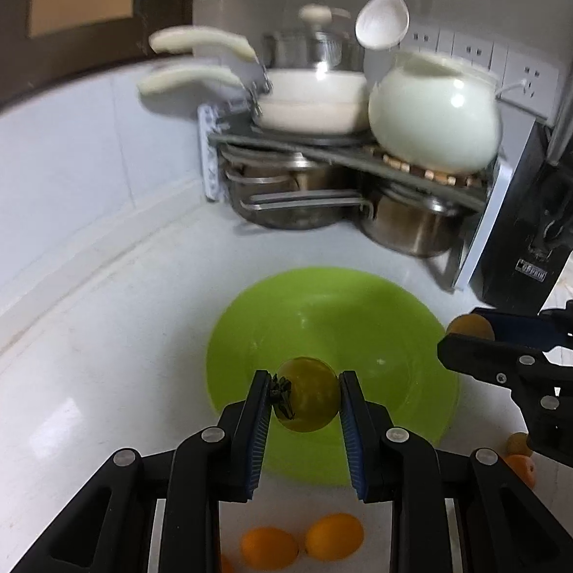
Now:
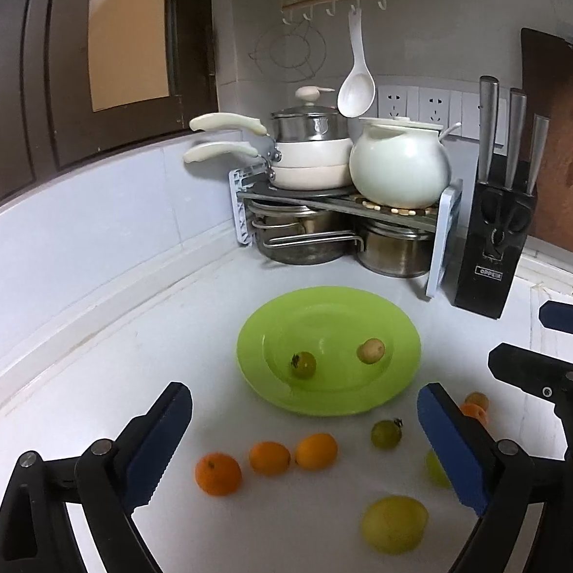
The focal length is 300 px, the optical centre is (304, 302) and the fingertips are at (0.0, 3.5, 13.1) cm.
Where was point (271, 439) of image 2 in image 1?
[269, 523]
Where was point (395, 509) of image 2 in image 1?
out of view
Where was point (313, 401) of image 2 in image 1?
[325, 459]
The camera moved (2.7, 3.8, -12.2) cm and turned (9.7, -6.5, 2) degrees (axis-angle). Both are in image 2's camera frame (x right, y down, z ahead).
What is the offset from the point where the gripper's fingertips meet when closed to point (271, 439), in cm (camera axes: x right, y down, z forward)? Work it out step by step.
Same point in image 1: (269, 523)
Lens distortion: too large to triangulate
Estimated depth ≈ 26.5 cm
Right of the camera ≈ -3.2 cm
Down from the camera ≈ 13.1 cm
Offset = (right, down, depth) - fingertips = (-3.2, 13.1, 26.5) - (0.0, 3.5, 13.1) = (-3.2, 9.6, 13.4) cm
Is that point where the fingertips would close? no
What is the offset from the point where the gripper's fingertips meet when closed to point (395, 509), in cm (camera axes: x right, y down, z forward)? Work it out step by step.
Same point in image 1: out of view, so can't triangulate
Estimated depth ≈ 16.4 cm
Right of the camera ≈ 6.3 cm
Down from the camera ≈ 14.3 cm
Offset = (right, down, depth) - fingertips = (6.3, 14.3, 16.4) - (0.0, 3.5, 13.1) = (6.3, 10.8, 3.3) cm
Is that point where the fingertips would close? no
